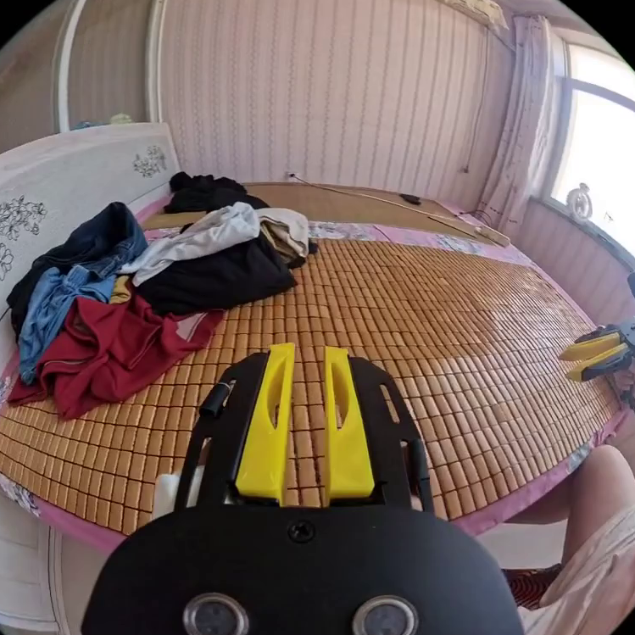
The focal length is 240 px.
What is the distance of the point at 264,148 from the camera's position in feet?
4.99

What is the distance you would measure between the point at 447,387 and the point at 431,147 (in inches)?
80.60

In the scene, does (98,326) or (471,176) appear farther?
(471,176)

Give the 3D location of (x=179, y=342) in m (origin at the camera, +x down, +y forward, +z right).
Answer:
(0.045, 0.414, -0.268)

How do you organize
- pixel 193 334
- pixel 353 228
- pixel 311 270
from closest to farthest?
pixel 193 334, pixel 311 270, pixel 353 228

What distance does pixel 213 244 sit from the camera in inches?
20.24

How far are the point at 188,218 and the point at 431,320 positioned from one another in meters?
1.12

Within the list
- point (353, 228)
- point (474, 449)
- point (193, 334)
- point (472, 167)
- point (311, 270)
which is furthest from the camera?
point (472, 167)

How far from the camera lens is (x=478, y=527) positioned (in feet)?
0.70

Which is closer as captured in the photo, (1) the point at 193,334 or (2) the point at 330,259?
(1) the point at 193,334

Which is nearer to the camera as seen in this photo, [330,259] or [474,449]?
[474,449]

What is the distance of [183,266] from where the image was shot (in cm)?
49.6

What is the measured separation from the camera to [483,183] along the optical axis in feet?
5.66

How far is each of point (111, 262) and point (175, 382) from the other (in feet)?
1.03

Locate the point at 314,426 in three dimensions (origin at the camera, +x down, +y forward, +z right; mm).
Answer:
(162, 330, -5)

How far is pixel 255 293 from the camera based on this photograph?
52.4cm

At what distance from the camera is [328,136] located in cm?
150.9

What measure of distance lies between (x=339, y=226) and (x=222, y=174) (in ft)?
4.10

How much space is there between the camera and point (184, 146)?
1383 millimetres

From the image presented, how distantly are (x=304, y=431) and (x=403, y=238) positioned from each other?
2.959 feet

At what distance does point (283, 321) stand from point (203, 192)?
3.882 feet

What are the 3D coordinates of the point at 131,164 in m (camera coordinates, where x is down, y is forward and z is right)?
(-0.847, 0.889, -0.972)

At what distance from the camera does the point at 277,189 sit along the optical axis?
145.4 cm
